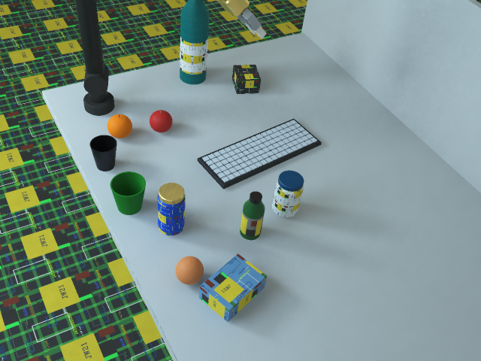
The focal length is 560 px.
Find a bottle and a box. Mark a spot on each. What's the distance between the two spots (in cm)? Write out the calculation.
Bottle: pixel (252, 216), depth ~ 135.2 cm
Box: pixel (246, 79), depth ~ 180.7 cm
Difference across the image ~ 41.2 cm
Depth difference = 180.7 - 135.2 = 45.5 cm
Straight-line distance = sqrt(difference across the image**2 + depth difference**2) = sqrt(41.2**2 + 45.5**2) = 61.4 cm
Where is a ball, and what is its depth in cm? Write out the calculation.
Location: (189, 270)
Edge pixels: (175, 270), (203, 270)
Size in pixels = 203 - 175 = 28 px
True size ~ 6.3 cm
Distance from the camera = focal length * true size / size in pixels = 560 * 6.3 / 28 = 126.0 cm
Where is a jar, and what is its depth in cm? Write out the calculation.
Location: (288, 193)
Edge pixels: (283, 216), (292, 171)
Size in pixels = sqrt((292 - 283)**2 + (216 - 171)**2) = 46 px
True size ~ 12.4 cm
Distance from the camera = focal length * true size / size in pixels = 560 * 12.4 / 46 = 151.0 cm
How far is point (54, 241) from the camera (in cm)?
250.5
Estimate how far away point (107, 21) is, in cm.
384.5
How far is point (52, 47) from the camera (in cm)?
356.3
